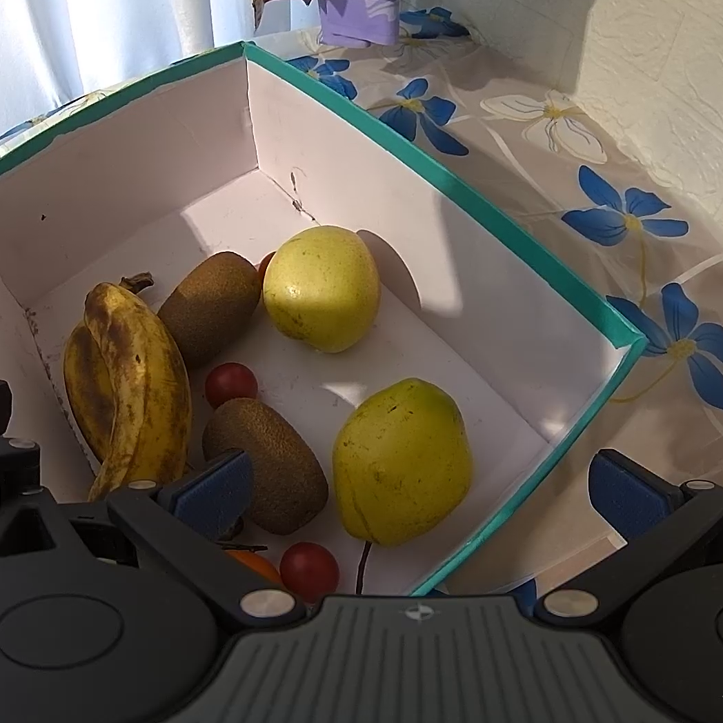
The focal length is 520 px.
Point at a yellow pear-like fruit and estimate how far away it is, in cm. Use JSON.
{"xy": [403, 464], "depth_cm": 19.7}
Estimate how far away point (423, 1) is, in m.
0.523
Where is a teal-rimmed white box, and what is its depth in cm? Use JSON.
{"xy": [223, 150], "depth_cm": 32.5}
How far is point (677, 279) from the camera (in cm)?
33.8
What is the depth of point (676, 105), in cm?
35.6
